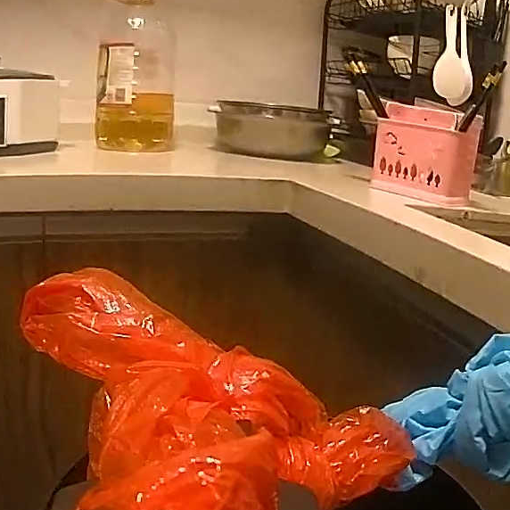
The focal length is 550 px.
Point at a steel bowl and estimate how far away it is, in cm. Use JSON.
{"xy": [273, 128], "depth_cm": 106.1}
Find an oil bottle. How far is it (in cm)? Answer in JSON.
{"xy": [135, 73], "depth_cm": 96.9}
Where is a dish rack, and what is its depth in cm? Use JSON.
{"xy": [420, 20], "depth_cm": 88.8}
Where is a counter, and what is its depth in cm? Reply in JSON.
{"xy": [10, 179], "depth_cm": 65.6}
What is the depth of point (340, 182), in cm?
80.2
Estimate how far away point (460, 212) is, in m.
0.70
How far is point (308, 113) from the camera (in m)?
1.06
